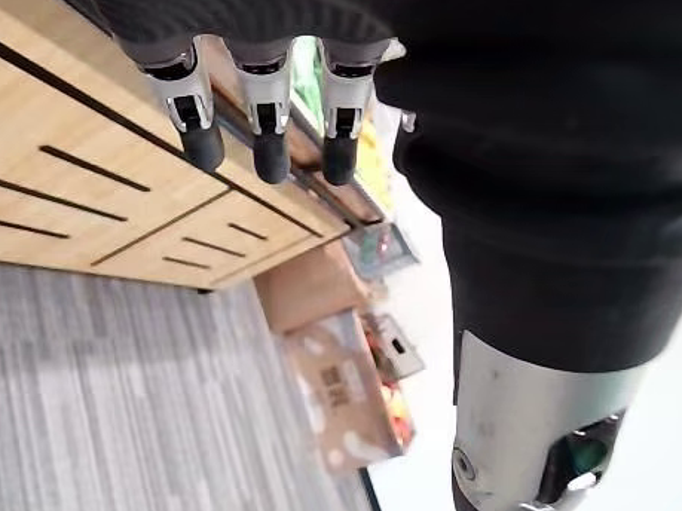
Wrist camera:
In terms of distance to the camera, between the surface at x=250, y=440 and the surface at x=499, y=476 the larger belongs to the surface at x=250, y=440.
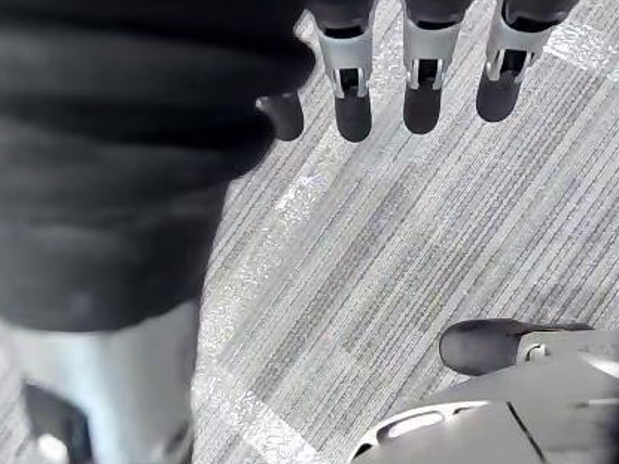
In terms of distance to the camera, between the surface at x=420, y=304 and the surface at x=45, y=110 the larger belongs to the surface at x=420, y=304.
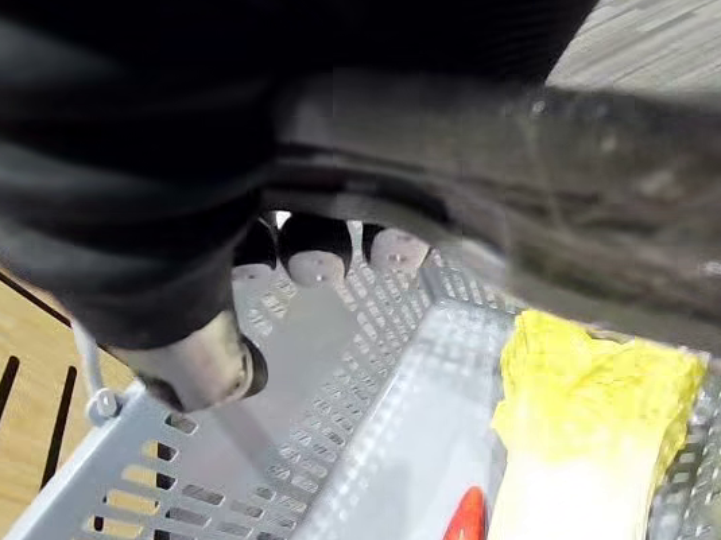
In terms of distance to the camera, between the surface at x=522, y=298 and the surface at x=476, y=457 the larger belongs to the surface at x=476, y=457.
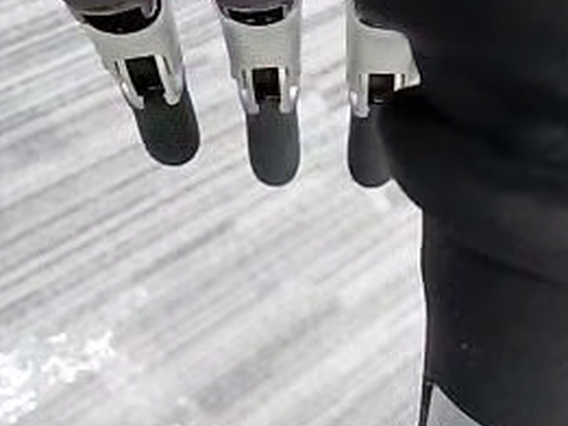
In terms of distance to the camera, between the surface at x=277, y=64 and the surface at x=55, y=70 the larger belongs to the surface at x=55, y=70.
